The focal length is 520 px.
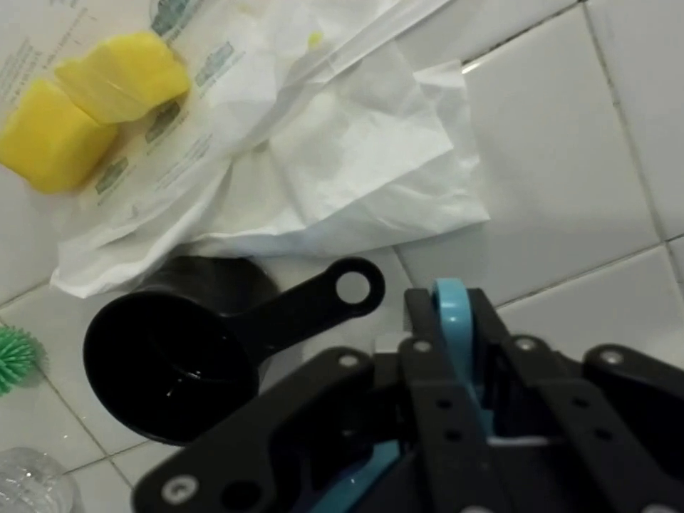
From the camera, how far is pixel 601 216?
9.13 inches

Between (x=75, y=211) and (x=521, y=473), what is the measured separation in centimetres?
24.4

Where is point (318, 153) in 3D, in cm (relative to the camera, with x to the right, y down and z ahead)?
(-1.0, -4.5, 22.9)

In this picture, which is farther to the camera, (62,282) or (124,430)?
(124,430)

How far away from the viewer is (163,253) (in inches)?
9.35

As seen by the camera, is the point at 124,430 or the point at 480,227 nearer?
the point at 480,227

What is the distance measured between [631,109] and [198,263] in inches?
7.83

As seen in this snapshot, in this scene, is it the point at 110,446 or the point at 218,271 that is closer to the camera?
the point at 218,271

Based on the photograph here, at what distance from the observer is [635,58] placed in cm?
20.9

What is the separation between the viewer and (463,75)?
221 mm

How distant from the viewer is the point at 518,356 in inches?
4.78

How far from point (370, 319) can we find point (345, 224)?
61mm

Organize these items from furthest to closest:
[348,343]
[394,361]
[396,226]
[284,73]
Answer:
[348,343] > [396,226] > [284,73] > [394,361]

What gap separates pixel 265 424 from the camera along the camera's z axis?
0.099 metres

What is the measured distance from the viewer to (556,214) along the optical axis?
23.5 centimetres

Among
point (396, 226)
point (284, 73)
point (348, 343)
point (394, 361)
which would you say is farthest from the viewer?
point (348, 343)

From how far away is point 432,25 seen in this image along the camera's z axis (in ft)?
0.710

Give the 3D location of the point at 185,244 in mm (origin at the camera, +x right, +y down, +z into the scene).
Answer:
(-73, -5, 246)

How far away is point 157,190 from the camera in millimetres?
237

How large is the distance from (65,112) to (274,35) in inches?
3.69

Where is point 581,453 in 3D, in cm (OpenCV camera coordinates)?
(3.8, 3.2, 8.3)

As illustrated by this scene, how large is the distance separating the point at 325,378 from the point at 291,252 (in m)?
0.135
